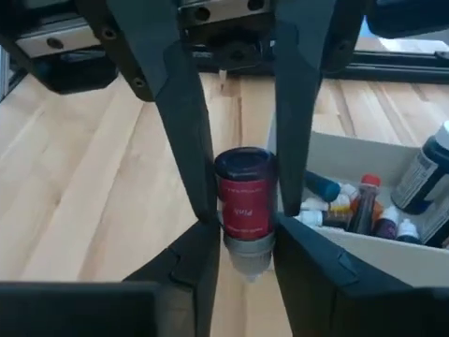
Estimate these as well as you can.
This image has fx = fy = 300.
The horizontal direction the small red-labelled jar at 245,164 must move in the image to reach the red cap at 369,179 is right.
Pushing the small red-labelled jar to the red cap at 369,179 moves it, in depth from the camera, farther
best vertical move in the frame to get closer to the small red-labelled jar: up
